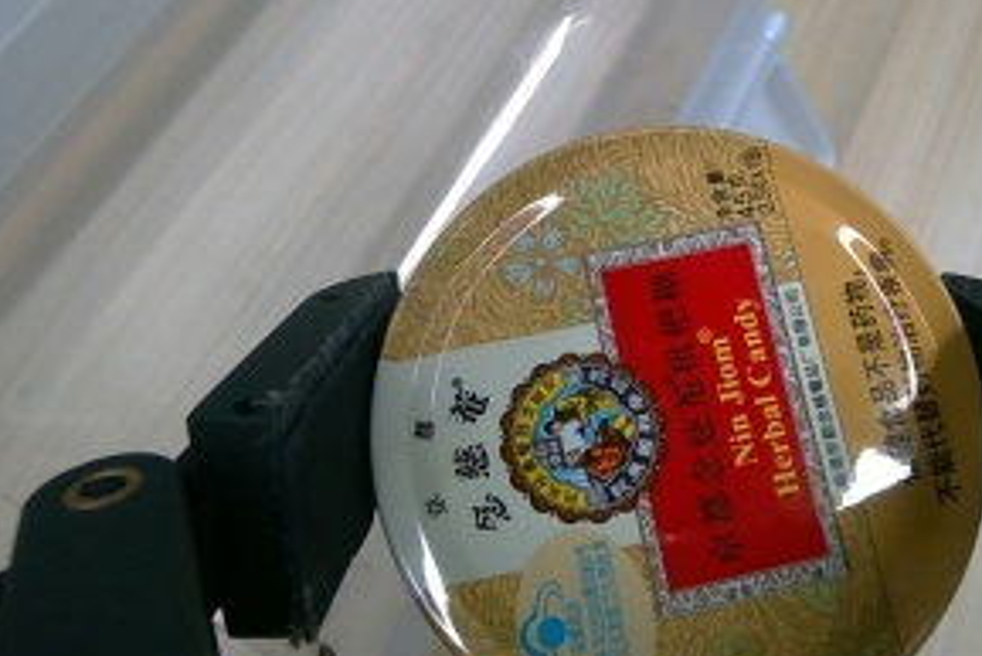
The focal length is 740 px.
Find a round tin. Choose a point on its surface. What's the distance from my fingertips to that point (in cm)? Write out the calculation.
Where the fingertips would meet: pixel (664, 321), depth ≈ 11.4 cm
Round tin: pixel (677, 426), depth ≈ 7.8 cm
Ahead = object depth − fingertip depth = 7.8 − 11.4 = -3.6 cm
Right of the fingertips ≈ -0.2 cm
Down from the fingertips ≈ 0.9 cm
Straight-line distance = √(ahead² + right² + down²) = √((-3.6)² + (-0.2)² + 0.9²) = 3.7 cm
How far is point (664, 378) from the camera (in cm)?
7.9
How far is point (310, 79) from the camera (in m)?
0.268
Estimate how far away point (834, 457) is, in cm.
7.8
